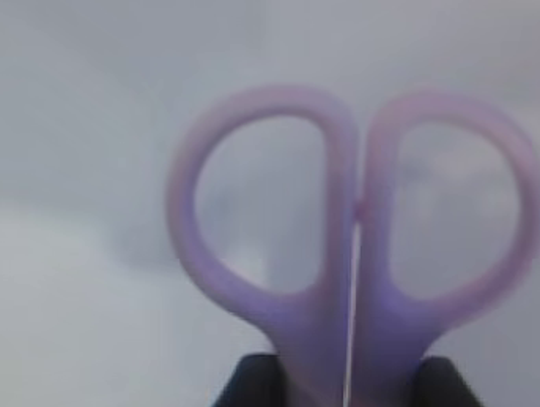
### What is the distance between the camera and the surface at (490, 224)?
18.5 centimetres.

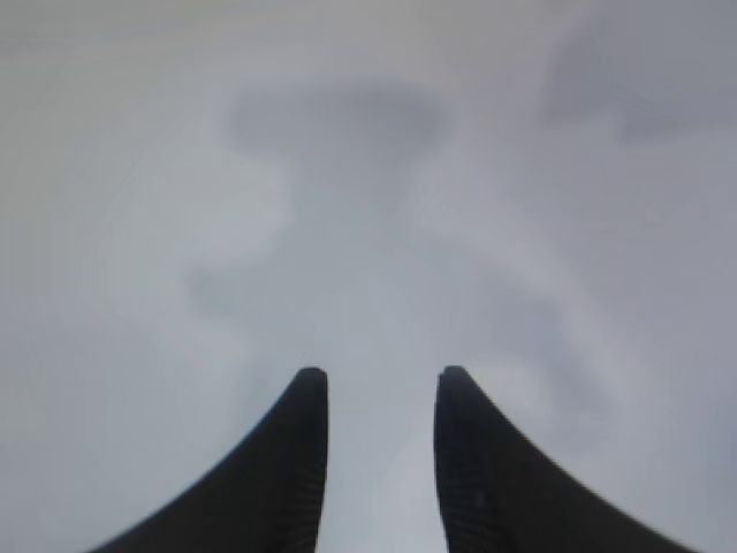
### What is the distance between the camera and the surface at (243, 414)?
28.3 centimetres.

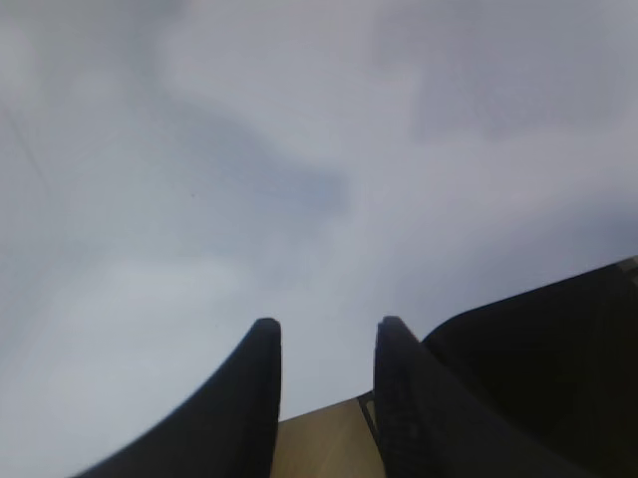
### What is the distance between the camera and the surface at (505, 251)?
22.8 centimetres.

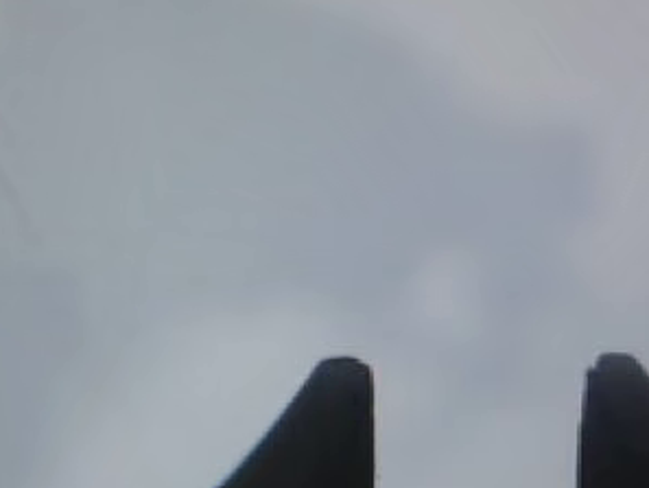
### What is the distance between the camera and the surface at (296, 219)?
24.4 centimetres.

